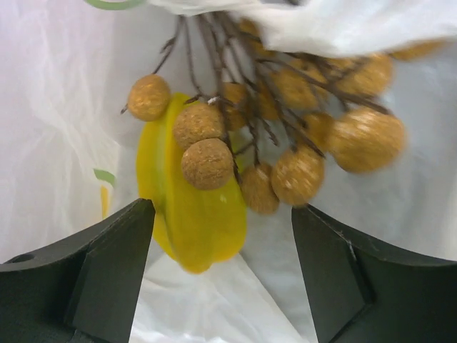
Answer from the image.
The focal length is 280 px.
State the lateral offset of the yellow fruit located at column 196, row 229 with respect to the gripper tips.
Left: 1.3 cm

